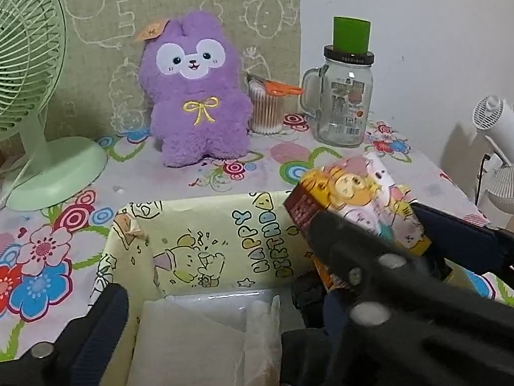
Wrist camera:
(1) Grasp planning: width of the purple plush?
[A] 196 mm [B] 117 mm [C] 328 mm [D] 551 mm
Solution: B
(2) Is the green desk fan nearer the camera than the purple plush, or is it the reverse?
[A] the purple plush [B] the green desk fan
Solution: B
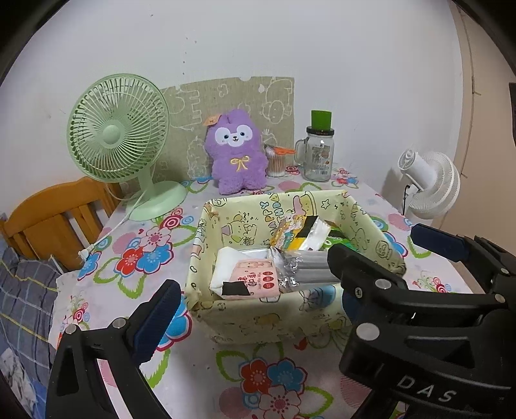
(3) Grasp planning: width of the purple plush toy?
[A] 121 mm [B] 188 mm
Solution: A
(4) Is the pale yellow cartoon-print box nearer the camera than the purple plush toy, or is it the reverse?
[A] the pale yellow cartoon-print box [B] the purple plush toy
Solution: A
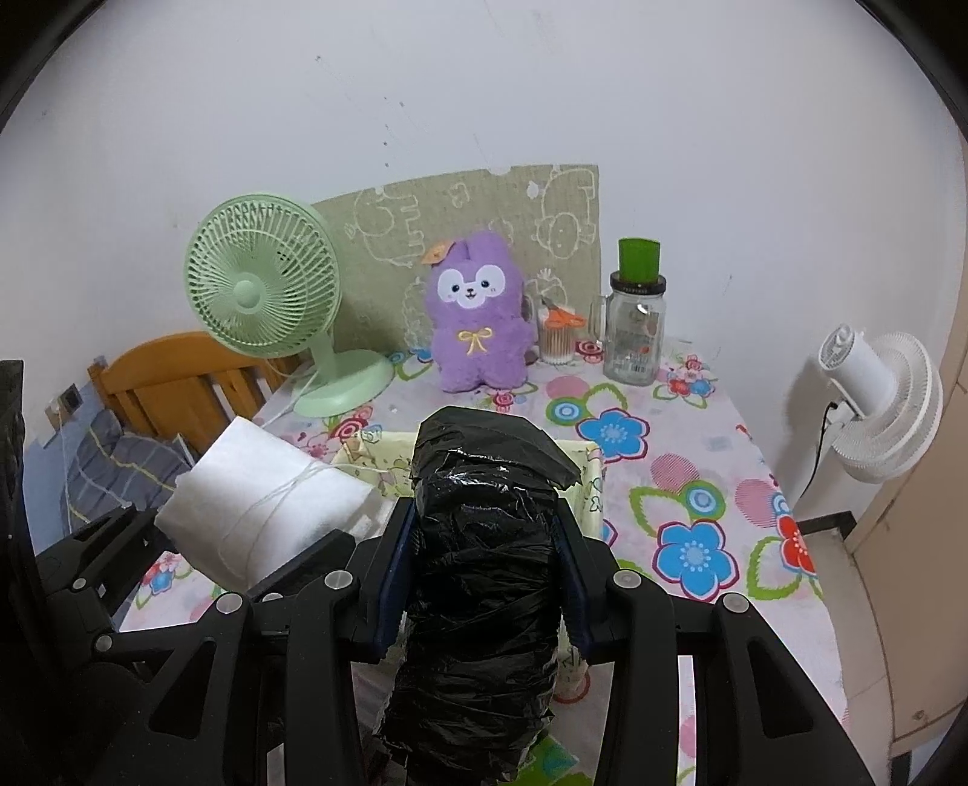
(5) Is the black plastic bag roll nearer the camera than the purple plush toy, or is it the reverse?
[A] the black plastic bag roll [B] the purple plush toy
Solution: A
